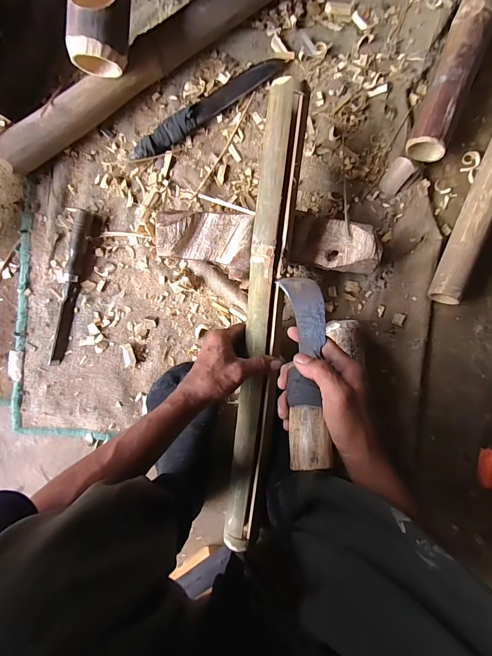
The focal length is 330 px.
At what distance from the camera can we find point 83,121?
488 mm

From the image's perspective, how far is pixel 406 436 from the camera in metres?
0.553

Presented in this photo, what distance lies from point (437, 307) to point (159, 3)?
0.640 m

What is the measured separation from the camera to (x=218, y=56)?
1.676ft

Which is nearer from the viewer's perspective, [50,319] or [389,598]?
[389,598]

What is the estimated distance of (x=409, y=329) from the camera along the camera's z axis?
1.793 ft

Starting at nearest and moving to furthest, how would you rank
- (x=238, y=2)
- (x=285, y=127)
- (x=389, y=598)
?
(x=389, y=598)
(x=285, y=127)
(x=238, y=2)

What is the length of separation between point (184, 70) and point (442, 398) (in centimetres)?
66.6

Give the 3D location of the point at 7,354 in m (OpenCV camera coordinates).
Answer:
(-0.380, 0.043, 0.533)

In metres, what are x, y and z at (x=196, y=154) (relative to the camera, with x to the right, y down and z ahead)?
(-0.077, -0.273, 0.525)

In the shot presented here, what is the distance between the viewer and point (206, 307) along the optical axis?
1.775 ft

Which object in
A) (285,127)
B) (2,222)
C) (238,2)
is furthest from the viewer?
(2,222)

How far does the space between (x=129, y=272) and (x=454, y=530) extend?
0.683 metres

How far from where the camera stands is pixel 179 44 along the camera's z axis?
47.6 centimetres

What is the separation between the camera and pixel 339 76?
20.52 inches

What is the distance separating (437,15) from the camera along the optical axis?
50.9 centimetres

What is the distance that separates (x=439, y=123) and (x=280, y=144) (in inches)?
9.51

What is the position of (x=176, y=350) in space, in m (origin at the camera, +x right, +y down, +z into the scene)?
(-0.112, 0.036, 0.541)

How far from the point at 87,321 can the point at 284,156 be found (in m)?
0.381

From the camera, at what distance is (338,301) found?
54.5cm

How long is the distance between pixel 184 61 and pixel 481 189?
1.580 ft

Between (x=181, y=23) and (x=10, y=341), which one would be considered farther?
(x=10, y=341)

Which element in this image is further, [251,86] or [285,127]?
[251,86]
